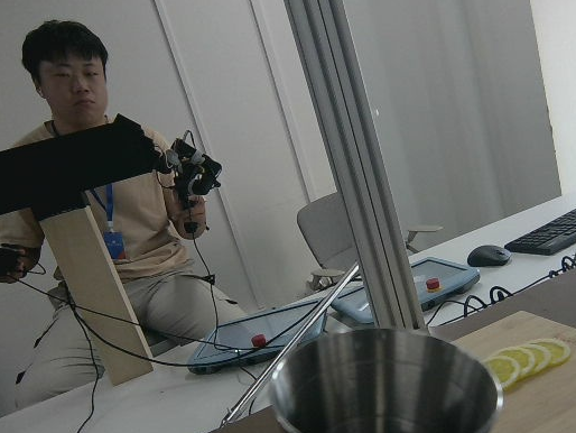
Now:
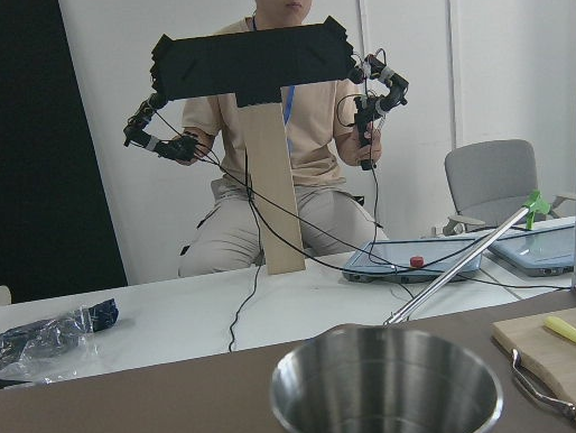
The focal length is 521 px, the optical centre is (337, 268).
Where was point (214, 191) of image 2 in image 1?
[52, 301]
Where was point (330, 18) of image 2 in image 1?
[119, 116]
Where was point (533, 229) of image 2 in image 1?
hidden
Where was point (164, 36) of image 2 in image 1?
out of view
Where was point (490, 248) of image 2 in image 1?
[333, 307]
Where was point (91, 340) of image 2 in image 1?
out of view
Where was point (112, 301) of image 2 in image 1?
out of view
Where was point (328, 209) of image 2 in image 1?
[175, 298]
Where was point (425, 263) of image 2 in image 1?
[268, 339]
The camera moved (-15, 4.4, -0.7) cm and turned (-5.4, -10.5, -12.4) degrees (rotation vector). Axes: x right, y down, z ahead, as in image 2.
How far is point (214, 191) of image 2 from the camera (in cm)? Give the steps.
Match in image 1: (52, 301)
Lens distortion: small
Corrected for the turn = (52, 301) rotated by (5.4, 10.5, 12.4) degrees = (169, 204)
Shift in x = 169 - 214 = -45 px
Pixels from centre = 169 - 337 = -168 px
Depth = (focal length * move right - pixels from centre * move ahead) / shift = (521 * (-15) - (-168) * (-0.7)) / (-45) = (-7815 - 117.6) / (-45) = -7932.6 / (-45) = 176.3 cm
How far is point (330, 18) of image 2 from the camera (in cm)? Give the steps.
Match in image 1: (119, 116)
Lens distortion: small
Corrected for the turn = (119, 116) rotated by (5.4, 10.5, 12.4) degrees = (259, 38)
Shift in x = 259 - 330 = -71 px
Pixels from centre = 259 - 337 = -78 px
Depth = (focal length * move right - pixels from centre * move ahead) / shift = (521 * (-15) - (-78) * (-0.7)) / (-71) = (-7815 - 54.6) / (-71) = -7869.6 / (-71) = 110.8 cm
